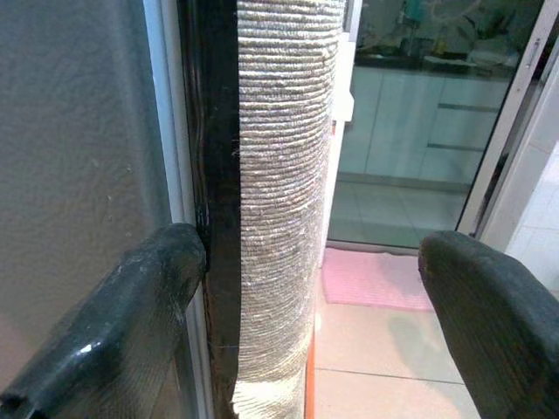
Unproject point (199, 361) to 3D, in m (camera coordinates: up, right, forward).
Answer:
(-0.054, -0.031, 0.129)

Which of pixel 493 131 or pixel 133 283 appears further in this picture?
pixel 493 131

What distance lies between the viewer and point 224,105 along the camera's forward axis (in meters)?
0.077

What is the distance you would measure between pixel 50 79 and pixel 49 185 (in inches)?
1.19

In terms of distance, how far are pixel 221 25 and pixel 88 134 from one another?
0.047 metres

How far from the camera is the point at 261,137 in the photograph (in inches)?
3.23

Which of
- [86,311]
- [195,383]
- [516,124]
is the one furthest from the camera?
[516,124]

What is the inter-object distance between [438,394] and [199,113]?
115.6 cm

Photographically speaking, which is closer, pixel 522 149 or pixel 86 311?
pixel 86 311

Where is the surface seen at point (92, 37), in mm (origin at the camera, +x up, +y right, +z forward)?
(40, -44, 79)

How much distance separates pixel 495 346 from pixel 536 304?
1.2 centimetres

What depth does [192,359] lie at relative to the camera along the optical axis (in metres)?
0.128

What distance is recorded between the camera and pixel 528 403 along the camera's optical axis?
0.197 ft

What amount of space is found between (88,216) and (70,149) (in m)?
0.020

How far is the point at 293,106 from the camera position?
0.269ft

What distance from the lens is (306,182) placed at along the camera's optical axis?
9.5 centimetres

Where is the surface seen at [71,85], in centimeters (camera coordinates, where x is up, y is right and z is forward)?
(3.1, -5.2, 8.5)

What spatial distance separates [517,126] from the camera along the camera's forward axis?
1231mm

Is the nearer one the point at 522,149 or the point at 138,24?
the point at 138,24

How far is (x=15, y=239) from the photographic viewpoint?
4.30 inches

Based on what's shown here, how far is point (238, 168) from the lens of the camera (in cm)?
8.4

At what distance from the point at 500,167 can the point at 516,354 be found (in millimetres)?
1495

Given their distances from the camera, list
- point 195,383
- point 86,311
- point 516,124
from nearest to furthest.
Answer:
point 86,311
point 195,383
point 516,124
